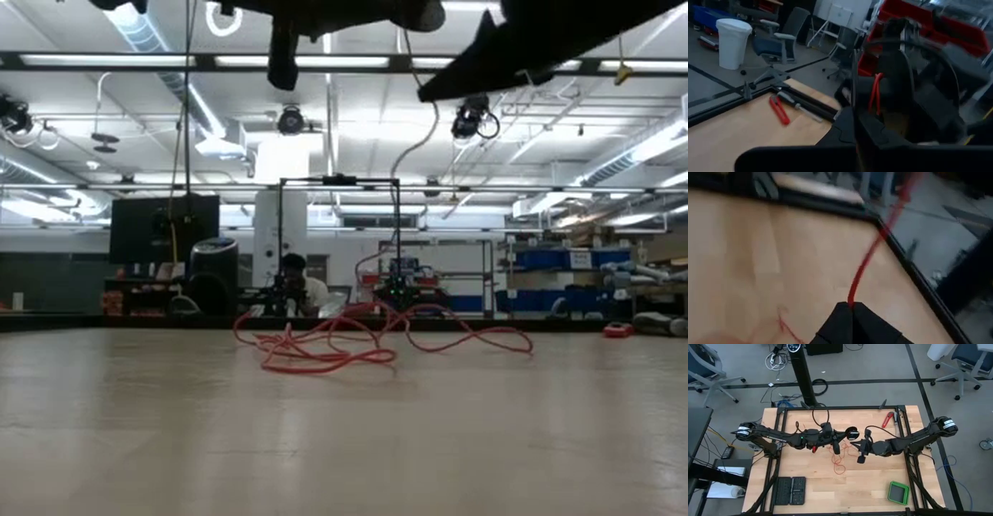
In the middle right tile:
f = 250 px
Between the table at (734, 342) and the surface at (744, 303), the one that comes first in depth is the table at (734, 342).
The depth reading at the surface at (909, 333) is 430mm.
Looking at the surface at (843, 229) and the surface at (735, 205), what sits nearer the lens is the surface at (735, 205).
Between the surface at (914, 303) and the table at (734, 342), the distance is 349mm.
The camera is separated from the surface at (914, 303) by 503mm.
